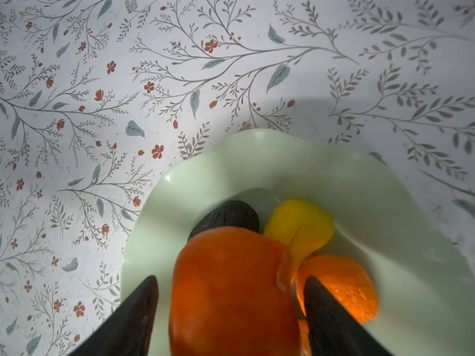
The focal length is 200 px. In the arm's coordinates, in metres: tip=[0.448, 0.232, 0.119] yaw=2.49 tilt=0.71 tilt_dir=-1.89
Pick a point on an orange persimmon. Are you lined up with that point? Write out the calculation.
Orange persimmon: at (232, 312)
Going straight down, the gripper lands at: (229, 287)
Gap right in the image ≈ 0.005 m
Gap up in the image ≈ -0.004 m
Image right, in the arm's axes = (cos(yaw), sin(yaw)) = (cos(2.49), sin(2.49)) = (-0.795, 0.606)
Image up, in the arm's axes = (-sin(yaw), cos(yaw)) = (-0.606, -0.795)
Move = gap right × image right + gap up × image up = 0.005 × (-0.795, 0.606) + (-0.004) × (-0.606, -0.795) = (-0.002, 0.006) m
New position = tip + move = (0.448, 0.232) + (-0.002, 0.006) = (0.446, 0.238) m
Length of the move = √((-0.002)² + 0.006²) = 0.006 m
Lined up (within 0.02 m)? 0.006 < 0.02, so yes
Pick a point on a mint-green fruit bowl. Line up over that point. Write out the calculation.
Mint-green fruit bowl: at (264, 167)
Going straight down, the gripper lands at: (229, 287)
Gap right in the image ≈ 0.013 m
Gap up in the image ≈ 0.065 m
Image right, in the arm's axes = (cos(yaw), sin(yaw)) = (cos(2.49), sin(2.49)) = (-0.795, 0.606)
Image up, in the arm's axes = (-sin(yaw), cos(yaw)) = (-0.606, -0.795)
Move = gap right × image right + gap up × image up = 0.013 × (-0.795, 0.606) + 0.065 × (-0.606, -0.795) = (-0.050, -0.044) m
New position = tip + move = (0.448, 0.232) + (-0.050, -0.044) = (0.398, 0.188) m
Length of the move = √((-0.050)² + (-0.044)²) = 0.067 m
Lined up already (within 0.02 m)? 0.067 ≥ 0.02, so no
